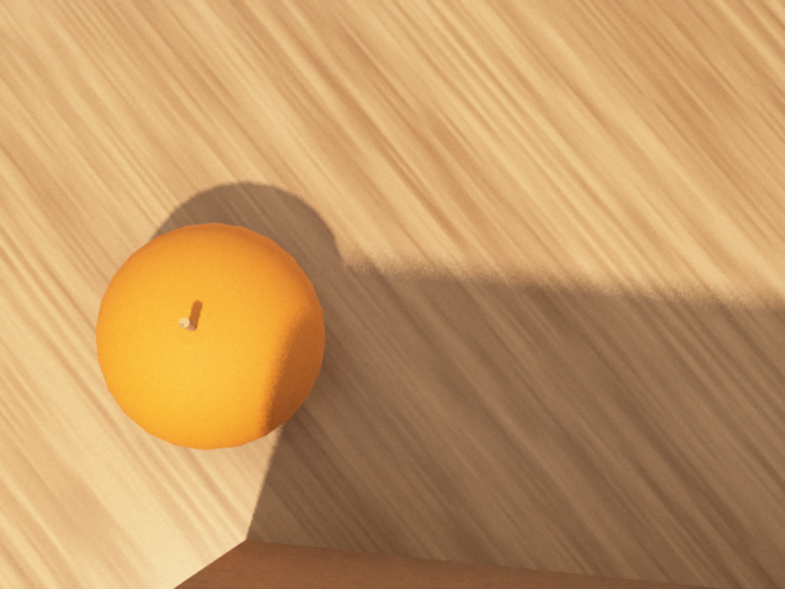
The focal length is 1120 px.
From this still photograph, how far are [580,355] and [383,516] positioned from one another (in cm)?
7.5

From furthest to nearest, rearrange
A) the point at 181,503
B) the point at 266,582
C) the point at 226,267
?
the point at 181,503 → the point at 226,267 → the point at 266,582

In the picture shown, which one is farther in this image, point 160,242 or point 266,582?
point 160,242

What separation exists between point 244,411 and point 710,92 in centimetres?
17.2

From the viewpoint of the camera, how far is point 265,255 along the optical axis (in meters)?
0.29

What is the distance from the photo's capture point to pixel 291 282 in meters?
0.29

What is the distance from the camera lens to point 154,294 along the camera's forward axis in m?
0.28

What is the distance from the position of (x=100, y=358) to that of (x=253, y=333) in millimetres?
43

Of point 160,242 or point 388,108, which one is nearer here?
point 160,242

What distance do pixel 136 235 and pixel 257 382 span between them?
3.20 inches

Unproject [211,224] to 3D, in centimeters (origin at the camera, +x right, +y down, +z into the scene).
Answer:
(-4.8, -1.9, 29.8)

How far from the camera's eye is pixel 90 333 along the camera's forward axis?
1.092ft

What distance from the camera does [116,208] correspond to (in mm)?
337

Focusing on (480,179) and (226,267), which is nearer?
(226,267)

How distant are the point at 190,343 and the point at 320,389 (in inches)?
2.51

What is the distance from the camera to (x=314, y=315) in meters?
0.29

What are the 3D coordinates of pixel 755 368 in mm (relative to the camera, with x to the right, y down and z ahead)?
(107, 22, 329)

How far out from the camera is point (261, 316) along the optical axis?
280 millimetres

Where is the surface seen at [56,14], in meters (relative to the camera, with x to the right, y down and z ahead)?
(-0.104, -0.086, 0.345)

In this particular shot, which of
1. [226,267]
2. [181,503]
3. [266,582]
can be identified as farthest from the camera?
[181,503]

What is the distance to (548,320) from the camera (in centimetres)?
33.2

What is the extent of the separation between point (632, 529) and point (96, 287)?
0.17m

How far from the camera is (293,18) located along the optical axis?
1.128 ft
